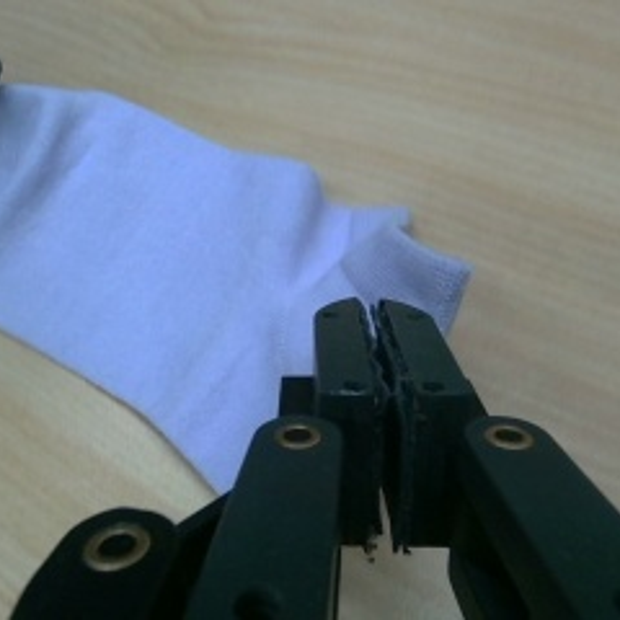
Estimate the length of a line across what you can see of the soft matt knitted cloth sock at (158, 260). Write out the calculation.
Physical span ≈ 8.3 cm
Opposite edges: (80, 371), (236, 152)
Span in the image = √((236 − 80)² + (371 − 152)²) = 269 px
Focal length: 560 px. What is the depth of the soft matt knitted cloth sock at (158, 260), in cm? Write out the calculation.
Depth = focal length × physical span ÷ span in the image = 560 × 8.3 ÷ 269 = 17.3 cm
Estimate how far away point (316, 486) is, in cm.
6.1
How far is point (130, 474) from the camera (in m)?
0.133
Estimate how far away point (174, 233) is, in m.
0.167
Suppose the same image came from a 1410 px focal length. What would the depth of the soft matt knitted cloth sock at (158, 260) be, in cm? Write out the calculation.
Depth = focal length × physical span ÷ span in the image = 1410 × 8.3 ÷ 269 = 43.5 cm
